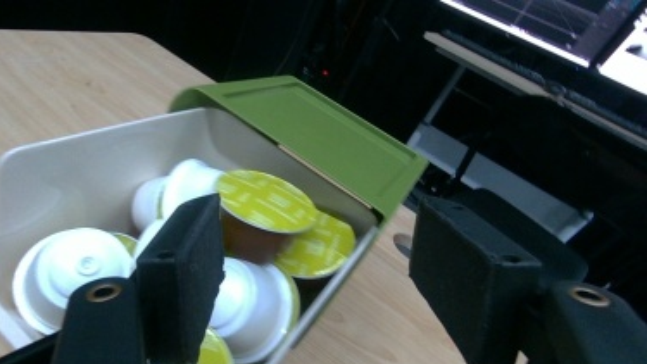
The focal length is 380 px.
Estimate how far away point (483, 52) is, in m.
1.454
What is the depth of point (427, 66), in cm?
158.5
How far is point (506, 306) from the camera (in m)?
0.071
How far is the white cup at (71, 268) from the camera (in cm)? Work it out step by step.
Actual size ~ 5.2 cm
Endpoints: (18, 308), (113, 237)
Apparent size = sqrt((113 - 18)**2 + (308 - 237)**2) = 119 px
Depth = focal length * actual size / apparent size = 380 * 5.2 / 119 = 16.6 cm
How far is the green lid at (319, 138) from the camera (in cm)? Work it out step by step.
Actual size ~ 13.9 cm
Endpoints: (216, 85), (412, 187)
Apparent size = sqrt((412 - 216)**2 + (187 - 85)**2) = 221 px
Depth = focal length * actual size / apparent size = 380 * 13.9 / 221 = 23.9 cm
